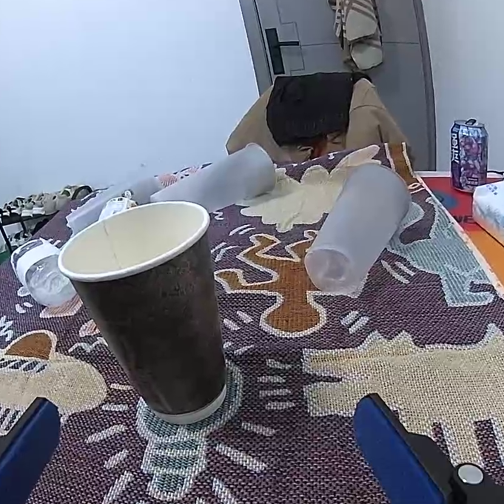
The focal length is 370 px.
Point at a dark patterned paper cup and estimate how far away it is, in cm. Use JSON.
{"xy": [139, 267], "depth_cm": 17.1}
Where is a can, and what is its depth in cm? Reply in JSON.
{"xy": [469, 136], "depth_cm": 42.7}
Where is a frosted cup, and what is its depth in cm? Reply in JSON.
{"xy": [372, 204], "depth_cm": 35.2}
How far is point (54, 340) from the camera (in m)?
0.374
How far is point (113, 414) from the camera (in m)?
0.277
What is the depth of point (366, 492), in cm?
17.9
